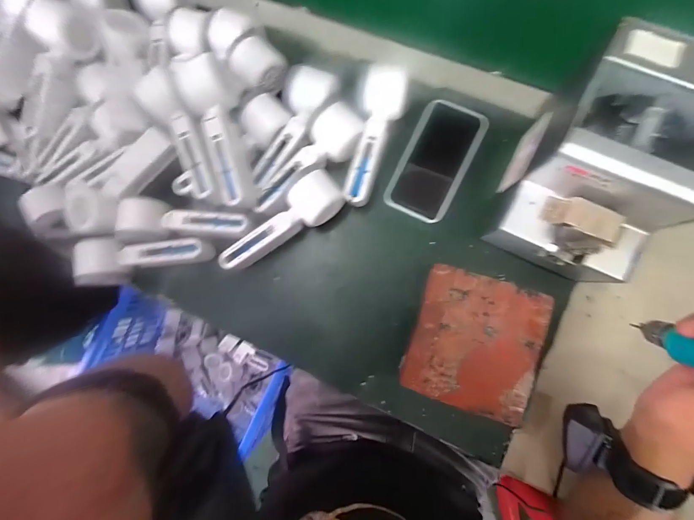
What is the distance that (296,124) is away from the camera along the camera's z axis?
39.2cm

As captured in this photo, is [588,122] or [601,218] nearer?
[601,218]

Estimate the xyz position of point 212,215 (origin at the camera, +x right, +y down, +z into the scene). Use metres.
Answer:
(-0.168, -0.056, 0.396)

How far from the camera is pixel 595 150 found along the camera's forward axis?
0.25 meters

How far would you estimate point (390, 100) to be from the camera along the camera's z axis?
373 millimetres

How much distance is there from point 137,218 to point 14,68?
26.6 centimetres

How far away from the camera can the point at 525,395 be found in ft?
1.11

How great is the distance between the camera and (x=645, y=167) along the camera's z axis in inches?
9.56

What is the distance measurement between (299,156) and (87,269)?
303 mm

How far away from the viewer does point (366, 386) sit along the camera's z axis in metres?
0.40

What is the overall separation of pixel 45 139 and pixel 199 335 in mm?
677

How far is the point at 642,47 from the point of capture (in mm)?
247

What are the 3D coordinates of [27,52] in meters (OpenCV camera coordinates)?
(-0.419, -0.272, 0.416)

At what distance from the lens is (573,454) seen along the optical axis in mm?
313

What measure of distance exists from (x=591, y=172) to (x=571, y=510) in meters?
0.35

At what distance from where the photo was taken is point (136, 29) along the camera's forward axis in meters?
0.42

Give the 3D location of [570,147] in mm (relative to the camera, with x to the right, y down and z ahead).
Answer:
(179, -90, 254)

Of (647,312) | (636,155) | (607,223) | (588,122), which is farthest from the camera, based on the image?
(647,312)

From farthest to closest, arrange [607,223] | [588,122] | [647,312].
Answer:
[647,312]
[588,122]
[607,223]

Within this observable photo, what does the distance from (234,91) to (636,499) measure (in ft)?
1.87

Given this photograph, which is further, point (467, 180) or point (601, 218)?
point (467, 180)

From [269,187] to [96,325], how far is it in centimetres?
68.8

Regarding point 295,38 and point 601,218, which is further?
point 295,38
